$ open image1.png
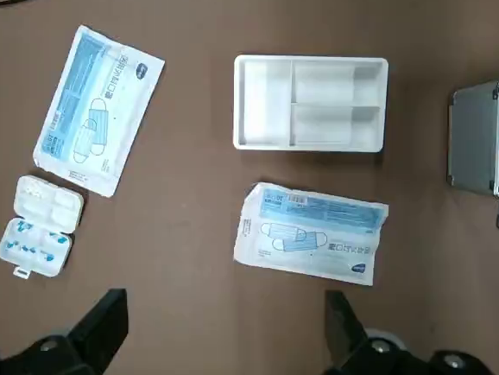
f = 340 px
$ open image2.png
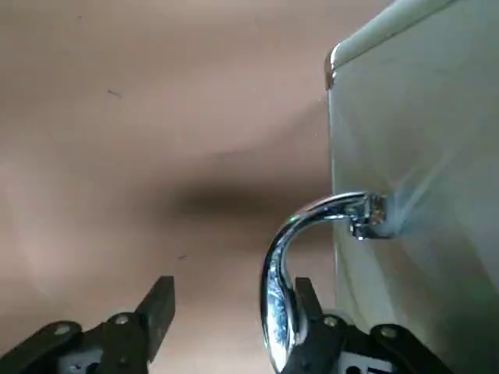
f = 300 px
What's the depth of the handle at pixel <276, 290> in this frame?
about 13.0 cm
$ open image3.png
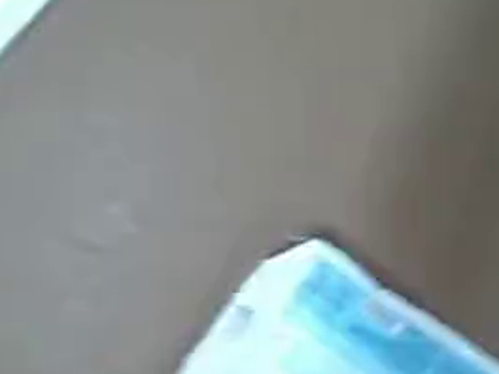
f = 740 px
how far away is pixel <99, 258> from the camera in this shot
about 50.7 cm
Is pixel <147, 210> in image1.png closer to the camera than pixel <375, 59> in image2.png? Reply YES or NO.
NO
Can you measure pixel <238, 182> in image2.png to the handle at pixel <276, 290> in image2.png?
about 21.4 cm
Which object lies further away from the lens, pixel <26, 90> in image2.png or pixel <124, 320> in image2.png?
pixel <26, 90> in image2.png
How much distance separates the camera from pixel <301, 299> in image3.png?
about 48.4 cm
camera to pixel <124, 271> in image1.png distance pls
about 58.8 cm
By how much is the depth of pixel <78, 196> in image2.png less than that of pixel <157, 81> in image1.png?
17.7 cm
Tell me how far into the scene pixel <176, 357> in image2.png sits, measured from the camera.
about 40.2 cm
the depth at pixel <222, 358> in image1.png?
about 60.9 cm
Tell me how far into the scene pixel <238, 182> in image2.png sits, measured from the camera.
about 33.6 cm
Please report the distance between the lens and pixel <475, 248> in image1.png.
about 58.3 cm
